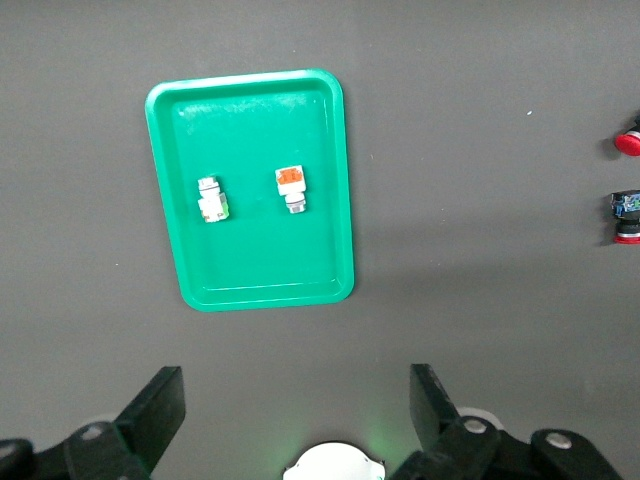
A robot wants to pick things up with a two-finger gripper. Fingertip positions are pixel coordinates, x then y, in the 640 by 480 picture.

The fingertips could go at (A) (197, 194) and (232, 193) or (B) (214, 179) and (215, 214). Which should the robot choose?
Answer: A

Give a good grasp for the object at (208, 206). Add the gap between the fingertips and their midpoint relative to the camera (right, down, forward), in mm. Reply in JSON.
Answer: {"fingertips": [[197, 199], [232, 194]], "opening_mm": 52, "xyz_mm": [-157, -69, 564]}

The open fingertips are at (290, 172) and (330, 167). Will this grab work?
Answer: No

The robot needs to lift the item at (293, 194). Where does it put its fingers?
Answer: [[273, 191], [312, 186]]

